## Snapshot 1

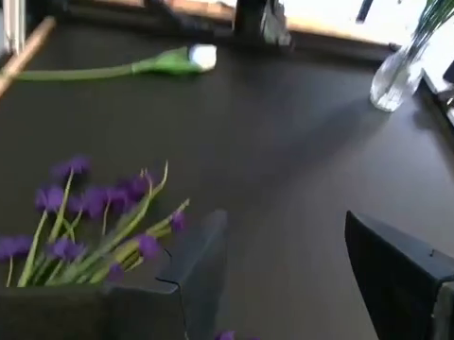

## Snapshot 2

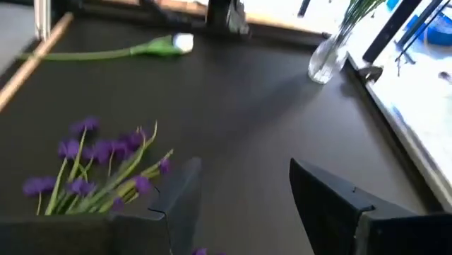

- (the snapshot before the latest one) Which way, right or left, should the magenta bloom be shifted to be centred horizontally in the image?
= right
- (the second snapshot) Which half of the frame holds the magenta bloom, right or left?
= left
